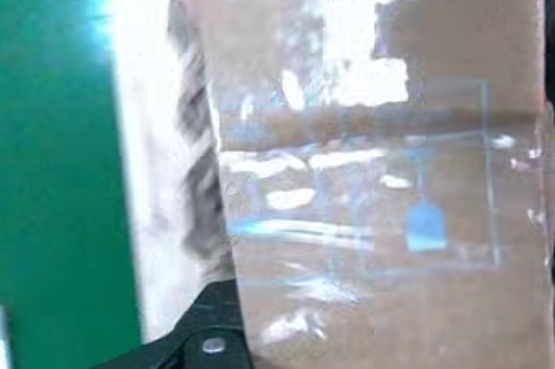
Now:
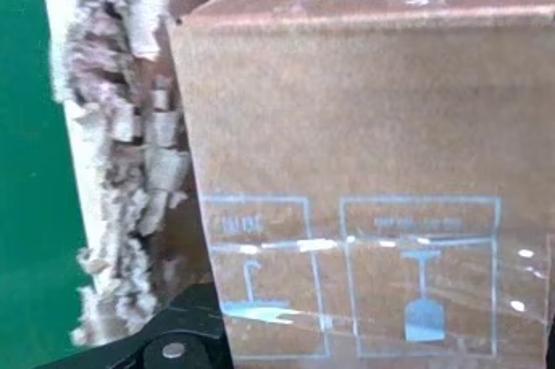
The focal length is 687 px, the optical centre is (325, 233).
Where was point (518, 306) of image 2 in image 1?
moved
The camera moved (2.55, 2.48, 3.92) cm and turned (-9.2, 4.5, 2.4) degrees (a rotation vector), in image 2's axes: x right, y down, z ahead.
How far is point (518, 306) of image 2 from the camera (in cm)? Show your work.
Match in image 1: it moved, so can't triangulate
Estimated depth ~ 10.8 cm
